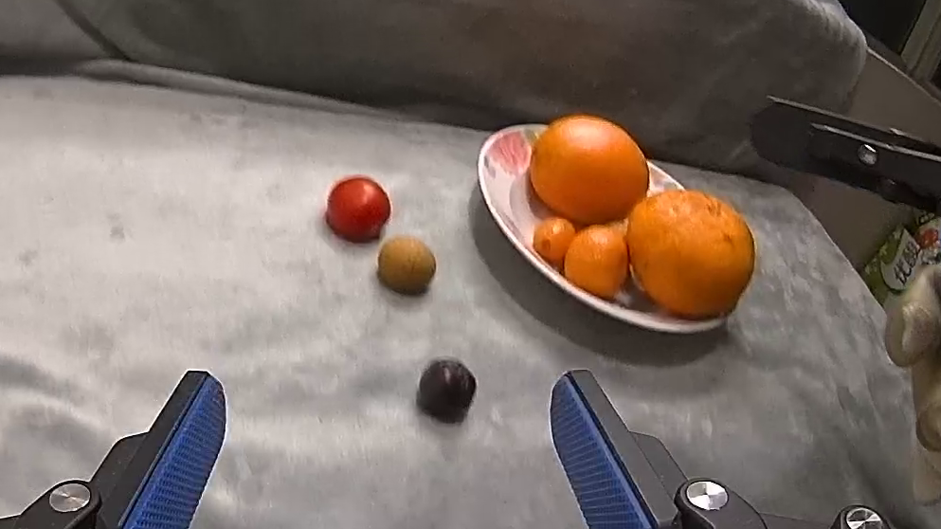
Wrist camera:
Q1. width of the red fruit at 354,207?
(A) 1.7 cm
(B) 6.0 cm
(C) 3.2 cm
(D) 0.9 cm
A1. C

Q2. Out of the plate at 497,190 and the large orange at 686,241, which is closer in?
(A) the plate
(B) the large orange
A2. B

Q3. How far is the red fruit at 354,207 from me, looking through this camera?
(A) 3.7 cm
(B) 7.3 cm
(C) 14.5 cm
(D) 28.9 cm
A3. D

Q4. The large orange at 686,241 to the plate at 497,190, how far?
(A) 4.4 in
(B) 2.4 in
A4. A

